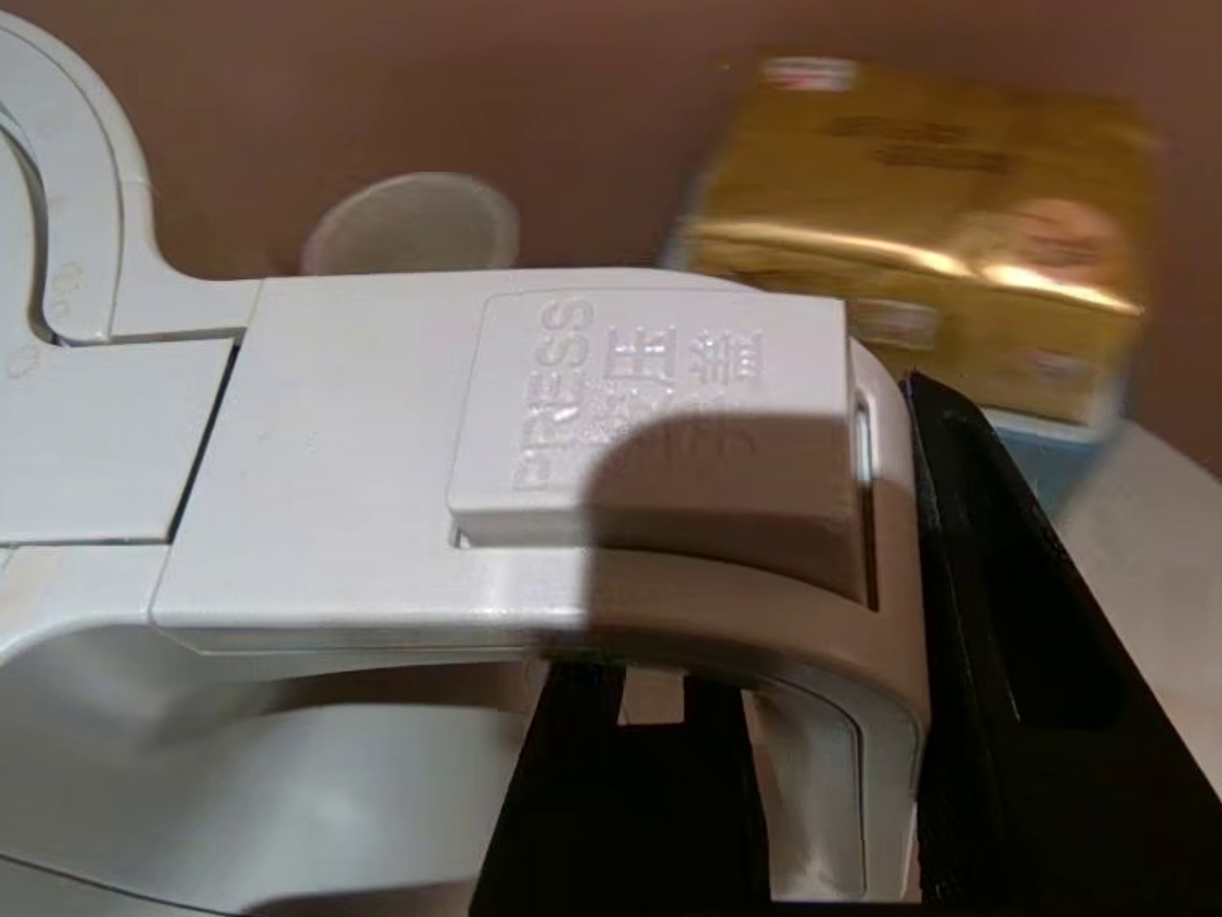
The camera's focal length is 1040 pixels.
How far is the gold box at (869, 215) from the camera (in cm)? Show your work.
Actual span ≈ 12.9 cm
Edges: (704, 182), (1145, 272)
Span in pixels = √((1145 - 704)² + (272 - 182)²) = 450 px
Depth = focal length · actual span / span in pixels = 1040 · 12.9 / 450 = 29.8 cm
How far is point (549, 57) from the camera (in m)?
0.383
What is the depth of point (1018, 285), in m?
0.286
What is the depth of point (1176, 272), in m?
0.481
